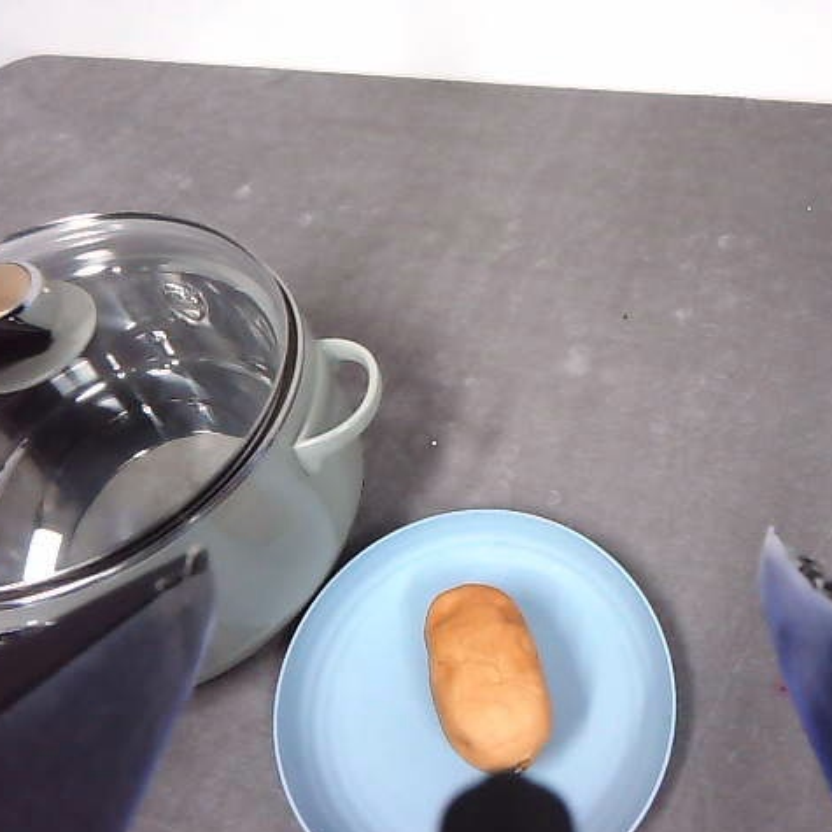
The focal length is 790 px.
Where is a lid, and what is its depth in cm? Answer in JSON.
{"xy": [81, 451], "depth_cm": 49.6}
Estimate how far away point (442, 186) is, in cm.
69.3
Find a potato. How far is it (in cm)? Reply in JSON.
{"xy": [486, 669], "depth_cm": 36.8}
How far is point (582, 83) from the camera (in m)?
0.76
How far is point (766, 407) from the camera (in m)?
0.51
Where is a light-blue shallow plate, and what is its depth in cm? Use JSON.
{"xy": [368, 766], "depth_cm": 39.9}
